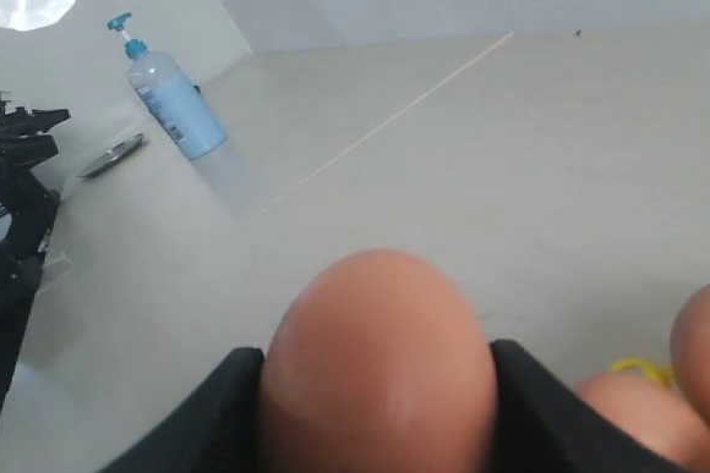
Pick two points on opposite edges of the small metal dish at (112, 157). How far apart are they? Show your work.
True span ≈ 19.2 cm
Edges: (80, 177), (144, 135)
Span in the image = √((144 - 80)² + (177 - 135)²) = 77 px
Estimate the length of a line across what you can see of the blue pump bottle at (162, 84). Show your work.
True span ≈ 8.7 cm
Edges: (142, 101), (181, 70)
Span in the image = √((181 - 142)² + (101 - 70)²) = 50 px
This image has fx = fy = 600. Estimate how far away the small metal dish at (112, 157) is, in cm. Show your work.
Distance from the camera = focal length · true span / span in the image = 600 · 19.2 / 77 = 149.6 cm
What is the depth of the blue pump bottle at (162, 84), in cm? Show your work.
Distance from the camera = focal length · true span / span in the image = 600 · 8.7 / 50 = 104.4 cm
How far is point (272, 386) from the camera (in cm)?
9.8
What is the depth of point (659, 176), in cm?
37.1
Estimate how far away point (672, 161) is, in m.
0.377
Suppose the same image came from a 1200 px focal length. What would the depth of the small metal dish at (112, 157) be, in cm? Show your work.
Distance from the camera = focal length · true span / span in the image = 1200 · 19.2 / 77 = 299.2 cm
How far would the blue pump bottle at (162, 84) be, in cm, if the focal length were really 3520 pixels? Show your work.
Distance from the camera = focal length · true span / span in the image = 3520 · 8.7 / 50 = 612.5 cm
